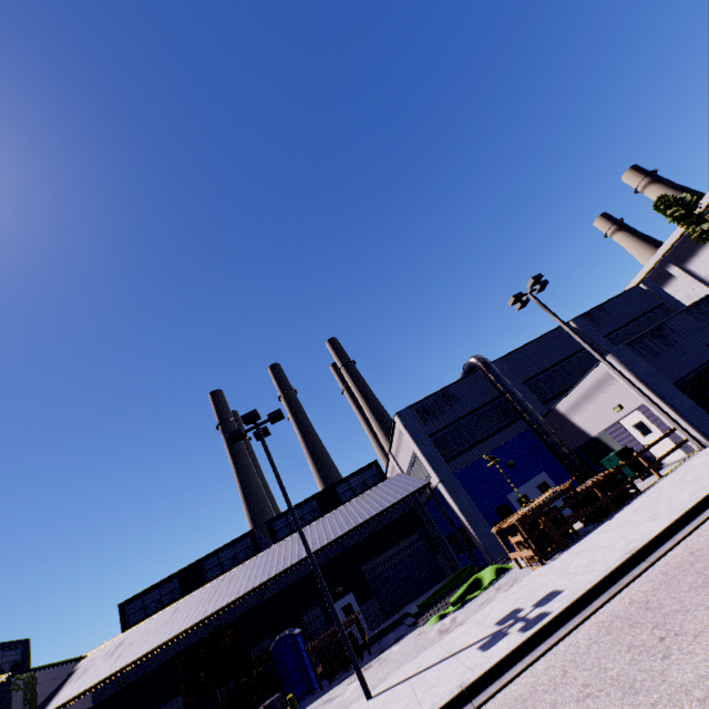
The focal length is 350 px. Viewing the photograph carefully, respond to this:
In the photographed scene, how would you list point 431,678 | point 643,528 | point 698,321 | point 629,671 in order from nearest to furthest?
point 629,671 < point 431,678 < point 643,528 < point 698,321

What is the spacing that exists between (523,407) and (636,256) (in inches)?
1900

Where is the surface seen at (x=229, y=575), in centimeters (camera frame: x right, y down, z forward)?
(-864, 1531, 2456)

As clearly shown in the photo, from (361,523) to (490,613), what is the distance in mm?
11163

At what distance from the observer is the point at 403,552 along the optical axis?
26.1 metres

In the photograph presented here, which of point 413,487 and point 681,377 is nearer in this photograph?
point 681,377

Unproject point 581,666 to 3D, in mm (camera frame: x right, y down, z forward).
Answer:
(3807, 5240, 5957)

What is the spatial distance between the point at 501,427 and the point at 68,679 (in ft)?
97.4

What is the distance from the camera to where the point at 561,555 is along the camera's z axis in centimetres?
1238

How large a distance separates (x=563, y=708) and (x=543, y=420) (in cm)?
1911

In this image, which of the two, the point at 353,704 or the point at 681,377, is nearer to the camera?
the point at 353,704

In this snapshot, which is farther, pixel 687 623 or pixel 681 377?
pixel 681 377

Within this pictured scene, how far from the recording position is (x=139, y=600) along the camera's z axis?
89.7ft

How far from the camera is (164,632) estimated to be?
20.1 meters

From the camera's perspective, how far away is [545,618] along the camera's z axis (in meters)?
7.86

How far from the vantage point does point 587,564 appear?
9680 millimetres

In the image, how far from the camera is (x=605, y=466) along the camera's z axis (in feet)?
60.4

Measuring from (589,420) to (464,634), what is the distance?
46.2ft

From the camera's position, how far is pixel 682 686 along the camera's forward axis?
4.26m

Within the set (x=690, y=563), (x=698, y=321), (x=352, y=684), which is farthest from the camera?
(x=698, y=321)

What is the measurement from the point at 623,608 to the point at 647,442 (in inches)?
533

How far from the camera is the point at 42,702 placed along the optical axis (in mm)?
18812

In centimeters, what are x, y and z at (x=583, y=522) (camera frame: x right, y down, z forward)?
(975, 715, 1511)
